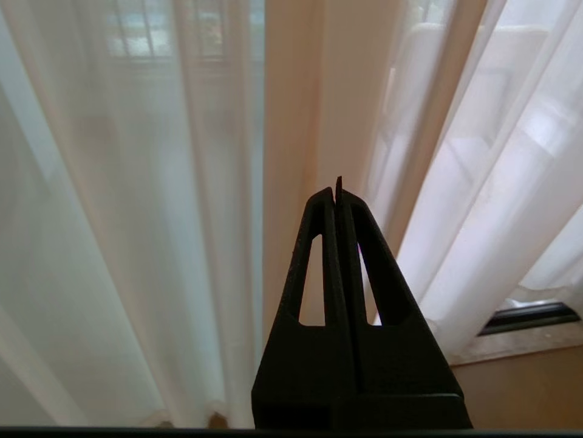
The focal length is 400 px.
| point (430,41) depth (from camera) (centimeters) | 41.4 |
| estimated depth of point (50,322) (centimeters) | 70.8 |
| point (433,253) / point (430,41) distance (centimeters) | 60.8 |
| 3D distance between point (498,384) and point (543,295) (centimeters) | 37.6 |
